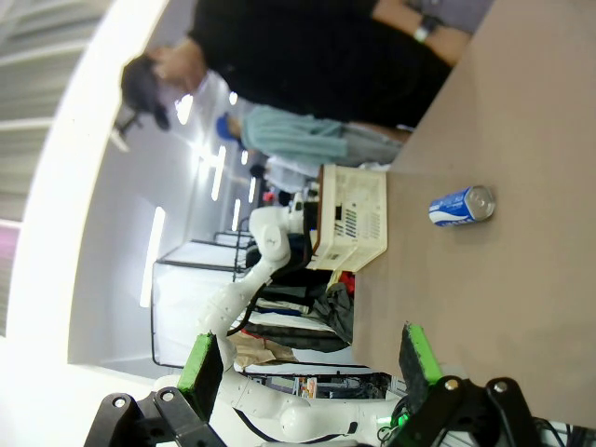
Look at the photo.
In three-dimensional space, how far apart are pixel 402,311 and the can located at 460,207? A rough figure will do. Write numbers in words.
Thirty-nine centimetres.
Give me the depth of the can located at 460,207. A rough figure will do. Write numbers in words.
Forty-seven centimetres.
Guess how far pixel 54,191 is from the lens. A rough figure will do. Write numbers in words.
One hundred ninety-one centimetres.
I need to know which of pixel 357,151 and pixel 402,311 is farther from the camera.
Pixel 357,151.
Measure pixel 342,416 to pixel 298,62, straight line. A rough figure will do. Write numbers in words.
Ninety-four centimetres.
